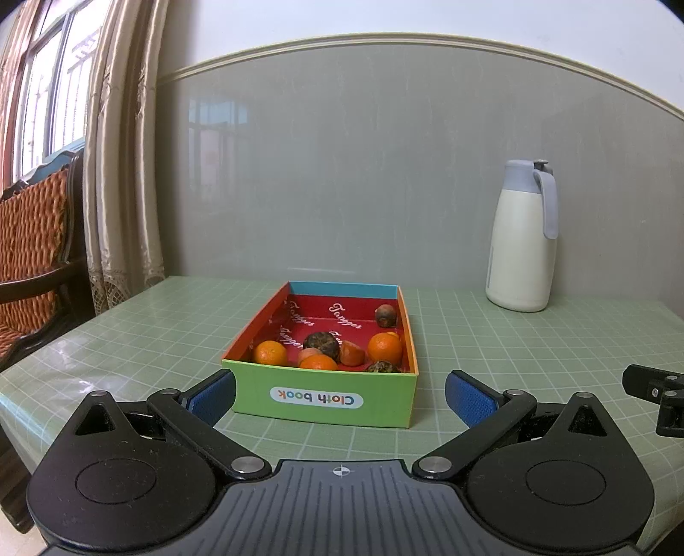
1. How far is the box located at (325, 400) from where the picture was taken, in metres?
Roughly 0.260 m.
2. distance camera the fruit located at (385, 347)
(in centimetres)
Roughly 34.6 cm.
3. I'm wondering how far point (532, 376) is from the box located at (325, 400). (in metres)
Roughly 0.253 m.
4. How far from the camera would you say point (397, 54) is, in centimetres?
Roughly 52.8 cm.
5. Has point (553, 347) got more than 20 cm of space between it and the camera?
Yep.
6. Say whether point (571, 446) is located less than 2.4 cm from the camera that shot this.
Nope.
